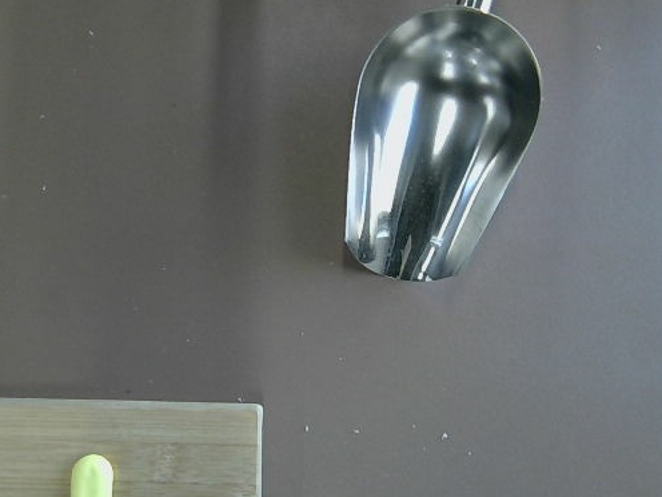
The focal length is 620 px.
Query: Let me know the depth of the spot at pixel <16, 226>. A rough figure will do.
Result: Roughly 36 centimeters
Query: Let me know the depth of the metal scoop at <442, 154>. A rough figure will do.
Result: Roughly 34 centimeters
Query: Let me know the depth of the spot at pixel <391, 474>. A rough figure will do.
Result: Roughly 36 centimeters
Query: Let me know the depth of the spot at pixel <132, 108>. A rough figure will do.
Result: Roughly 36 centimeters
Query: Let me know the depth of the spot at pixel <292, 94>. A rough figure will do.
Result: Roughly 37 centimeters
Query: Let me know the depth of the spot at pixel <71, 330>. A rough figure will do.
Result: Roughly 36 centimeters
